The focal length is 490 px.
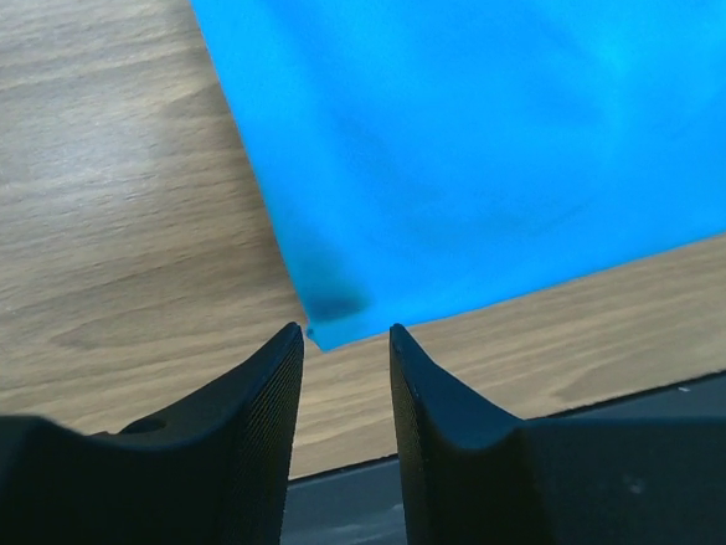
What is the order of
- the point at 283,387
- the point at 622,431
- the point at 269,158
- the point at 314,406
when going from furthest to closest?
the point at 314,406 > the point at 269,158 > the point at 283,387 > the point at 622,431

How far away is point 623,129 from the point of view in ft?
0.512

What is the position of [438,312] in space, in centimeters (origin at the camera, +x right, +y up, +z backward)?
(2.7, -1.4, -17.7)

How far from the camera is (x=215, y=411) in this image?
0.082 meters

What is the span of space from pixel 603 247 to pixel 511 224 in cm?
4.0

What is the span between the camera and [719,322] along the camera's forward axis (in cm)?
23.7

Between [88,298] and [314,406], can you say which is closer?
[88,298]

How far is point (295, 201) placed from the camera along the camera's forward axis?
0.145 metres

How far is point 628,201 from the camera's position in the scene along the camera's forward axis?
169 mm

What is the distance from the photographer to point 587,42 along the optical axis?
0.460 feet

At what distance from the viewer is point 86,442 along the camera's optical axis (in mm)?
40

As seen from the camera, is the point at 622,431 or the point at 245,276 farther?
the point at 245,276

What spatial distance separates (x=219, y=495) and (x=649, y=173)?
167mm

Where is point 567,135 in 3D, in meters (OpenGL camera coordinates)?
(0.065, 0.043, -0.153)

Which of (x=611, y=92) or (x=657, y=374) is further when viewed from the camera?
(x=657, y=374)

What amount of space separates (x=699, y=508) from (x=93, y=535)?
0.047 metres

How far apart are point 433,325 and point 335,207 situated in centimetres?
7.5

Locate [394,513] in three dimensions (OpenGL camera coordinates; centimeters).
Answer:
(1.7, -13.5, -27.1)

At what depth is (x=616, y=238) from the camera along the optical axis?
0.175 metres

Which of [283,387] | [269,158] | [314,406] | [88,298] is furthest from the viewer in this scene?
[314,406]

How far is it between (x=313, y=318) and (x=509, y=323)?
0.292 feet

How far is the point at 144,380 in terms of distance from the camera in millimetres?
184

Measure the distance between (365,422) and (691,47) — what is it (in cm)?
18.7
